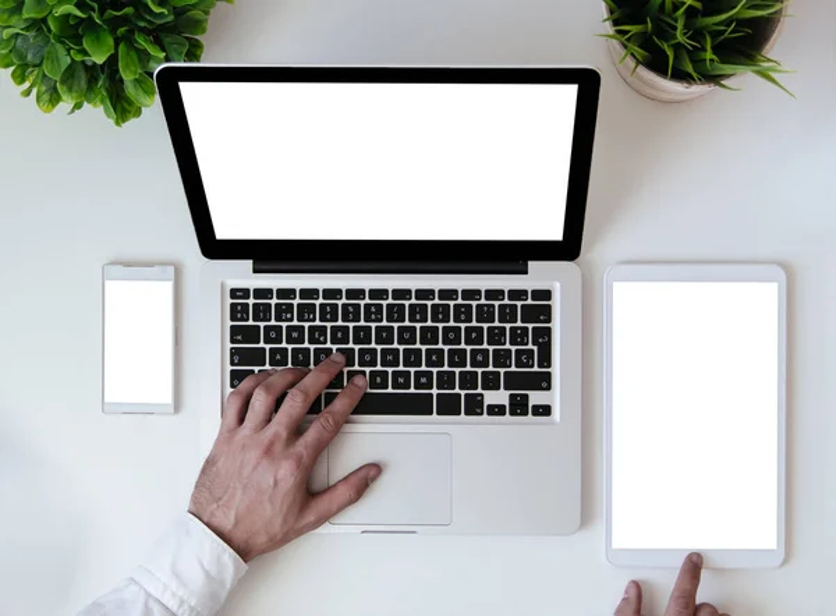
Give me the range from the camera to the keyboard key seen at 390,403.
A: 29.7 in B: 18.9 in
A: 29.7 in
Report the point-to-point distance between the white smartphone seen at 138,339 and the white tablet seen at 694,413.
A: 10.2 in B: 5.5 in C: 18.9 in
C: 18.9 in
Any idea how far the laptop seen at 403,273 is from the laptop keyboard seen at 406,344?
A: 1.7 in B: 2.4 in
B: 2.4 in
Give me the depth of the laptop screen seen at 383,159.
A: 58.3 in B: 28.1 in
B: 28.1 in
Along the viewing direction, how far away is the white tablet?
A: 30.2 in B: 20.8 in
A: 30.2 in
